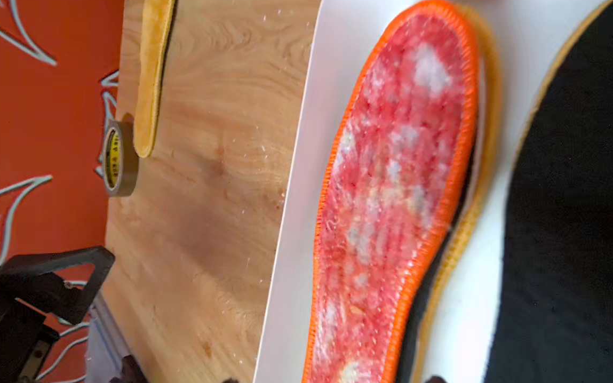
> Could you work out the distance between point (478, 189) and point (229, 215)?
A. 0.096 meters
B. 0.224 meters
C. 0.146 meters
B. 0.224 meters
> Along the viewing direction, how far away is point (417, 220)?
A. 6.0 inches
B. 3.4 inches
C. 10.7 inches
A. 6.0 inches
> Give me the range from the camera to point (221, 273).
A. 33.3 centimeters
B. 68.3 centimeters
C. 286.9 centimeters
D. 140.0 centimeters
A. 33.3 centimeters
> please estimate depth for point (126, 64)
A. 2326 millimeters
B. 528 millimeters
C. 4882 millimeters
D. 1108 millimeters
B. 528 millimeters
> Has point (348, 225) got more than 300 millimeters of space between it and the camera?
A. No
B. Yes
A. No
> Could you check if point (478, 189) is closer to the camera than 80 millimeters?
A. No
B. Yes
A. No
